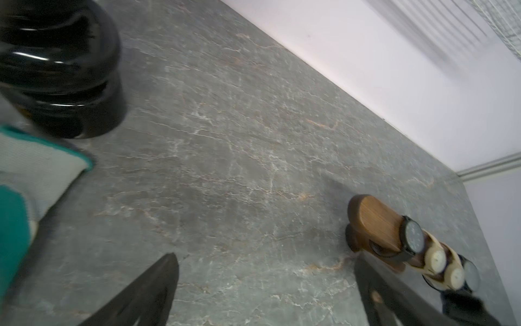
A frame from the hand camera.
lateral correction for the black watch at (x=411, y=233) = right
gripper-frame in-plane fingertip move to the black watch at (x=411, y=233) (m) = 0.207 right; 0.111 down
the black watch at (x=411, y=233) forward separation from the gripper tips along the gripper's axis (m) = 0.121
